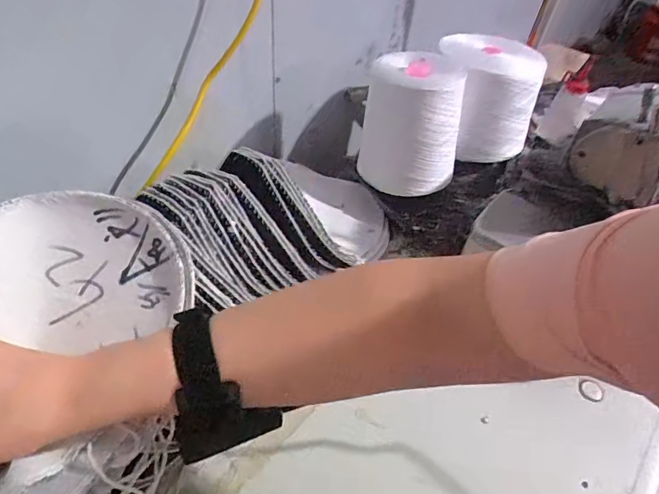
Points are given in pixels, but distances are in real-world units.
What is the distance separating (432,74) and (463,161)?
0.197 metres

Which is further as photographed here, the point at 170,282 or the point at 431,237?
the point at 431,237

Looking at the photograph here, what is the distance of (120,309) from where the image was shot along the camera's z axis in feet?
1.115

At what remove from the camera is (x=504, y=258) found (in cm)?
27.1

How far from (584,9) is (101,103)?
1.066 meters

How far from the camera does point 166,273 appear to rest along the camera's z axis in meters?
0.341

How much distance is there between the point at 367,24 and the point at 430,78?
0.670 meters

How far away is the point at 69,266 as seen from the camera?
33.2 cm

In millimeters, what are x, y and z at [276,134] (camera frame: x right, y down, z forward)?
(-80, -172, 715)

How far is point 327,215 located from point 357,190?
6.2cm

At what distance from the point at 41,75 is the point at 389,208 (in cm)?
49.6

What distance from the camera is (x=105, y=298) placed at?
1.115 ft

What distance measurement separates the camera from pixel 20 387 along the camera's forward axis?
249 mm

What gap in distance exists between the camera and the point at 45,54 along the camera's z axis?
1.942ft

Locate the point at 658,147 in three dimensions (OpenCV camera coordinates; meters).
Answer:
(0.336, -0.101, 0.477)

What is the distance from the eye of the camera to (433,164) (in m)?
0.635

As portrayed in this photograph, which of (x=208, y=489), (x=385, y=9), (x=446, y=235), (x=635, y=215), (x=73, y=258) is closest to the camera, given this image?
(x=635, y=215)

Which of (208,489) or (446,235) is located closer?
(208,489)

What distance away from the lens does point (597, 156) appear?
0.524 m

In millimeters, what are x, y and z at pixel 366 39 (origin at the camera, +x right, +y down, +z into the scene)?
(99, -550, 1240)

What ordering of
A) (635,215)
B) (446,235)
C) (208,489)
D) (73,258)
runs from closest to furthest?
1. (635,215)
2. (73,258)
3. (208,489)
4. (446,235)

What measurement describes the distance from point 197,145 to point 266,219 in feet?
0.950

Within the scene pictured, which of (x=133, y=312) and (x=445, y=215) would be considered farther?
(x=445, y=215)
